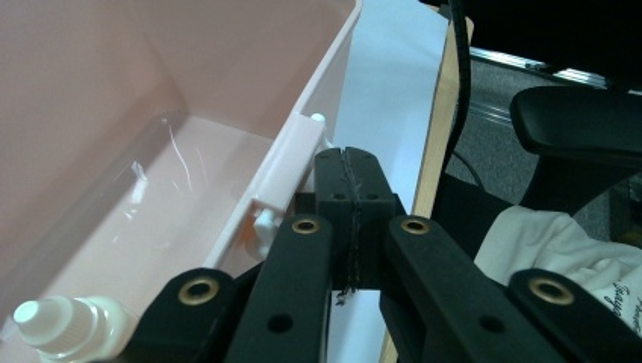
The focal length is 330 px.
Which is further off, the surface at x=59, y=89 or the surface at x=577, y=62?
surface at x=577, y=62

Which is further off, the surface at x=356, y=266 or the surface at x=250, y=37?
surface at x=250, y=37

So how far away from us is the surface at x=58, y=263 in this picture (centimetres)? Digits only.
19.3

Range to the surface at x=199, y=29 (centimetres)? Digits only.
20.0

Work out how far the surface at x=179, y=245 is from the camera's viewpoint. I need it in centimetres. Digits only.
20.6

how far between the surface at x=356, y=266 and the surface at x=577, y=62
I need it in centimetres. Digits only.
151.0

Please determine how far apart the surface at x=250, y=37 and the surface at x=59, y=89 are. I need it in centimetres. Digits only.
11.3

